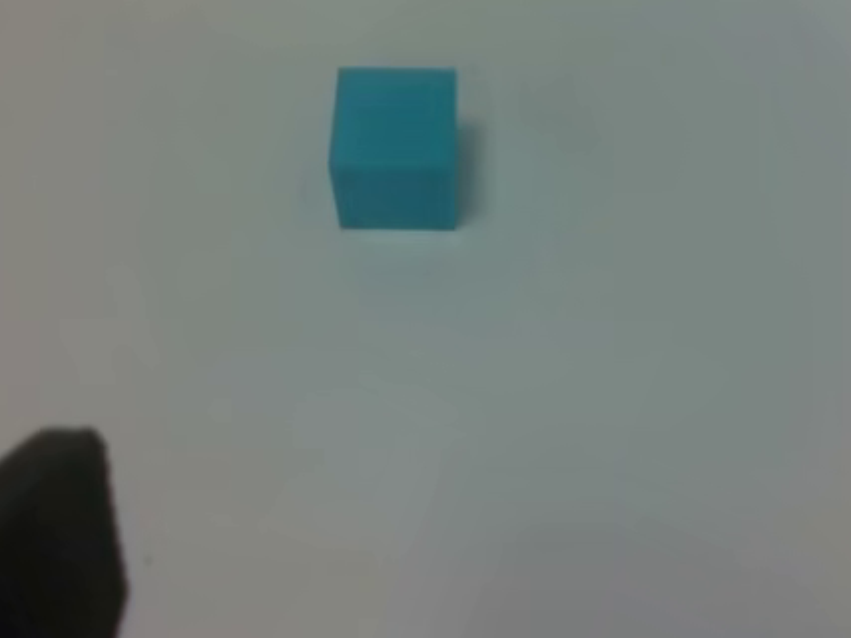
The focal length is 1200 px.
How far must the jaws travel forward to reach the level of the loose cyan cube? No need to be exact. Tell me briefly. Still 0.23m.
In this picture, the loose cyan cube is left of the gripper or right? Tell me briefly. Left, as far as I can tell.
